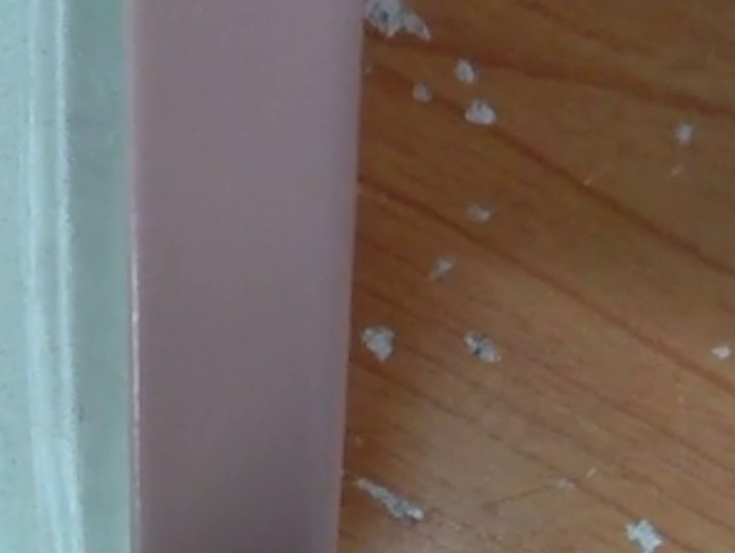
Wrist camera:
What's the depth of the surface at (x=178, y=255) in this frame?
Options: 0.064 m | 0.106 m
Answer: 0.064 m
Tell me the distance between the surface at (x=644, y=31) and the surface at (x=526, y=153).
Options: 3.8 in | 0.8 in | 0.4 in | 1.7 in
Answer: 0.8 in
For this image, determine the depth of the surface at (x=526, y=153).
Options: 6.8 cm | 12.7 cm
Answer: 12.7 cm
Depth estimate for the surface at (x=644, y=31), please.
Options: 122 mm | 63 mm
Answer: 122 mm
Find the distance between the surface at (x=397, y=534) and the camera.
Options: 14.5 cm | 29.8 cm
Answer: 14.5 cm
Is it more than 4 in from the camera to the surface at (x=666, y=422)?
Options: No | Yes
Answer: Yes
